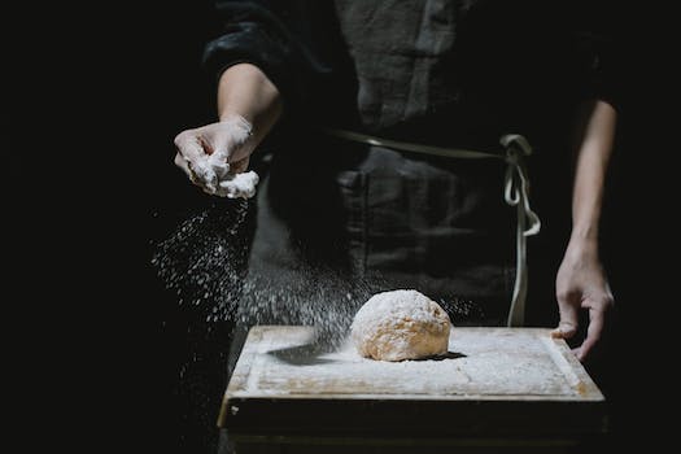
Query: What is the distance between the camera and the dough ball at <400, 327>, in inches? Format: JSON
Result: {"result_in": 68.6}
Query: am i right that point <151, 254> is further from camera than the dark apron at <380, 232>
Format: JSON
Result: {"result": true}
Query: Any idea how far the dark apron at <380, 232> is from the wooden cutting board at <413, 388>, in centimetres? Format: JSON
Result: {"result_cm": 46.6}
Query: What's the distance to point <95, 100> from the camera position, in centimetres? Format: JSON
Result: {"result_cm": 236.1}
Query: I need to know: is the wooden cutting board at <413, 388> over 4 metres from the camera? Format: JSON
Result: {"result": false}
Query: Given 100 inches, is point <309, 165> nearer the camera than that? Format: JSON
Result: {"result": true}
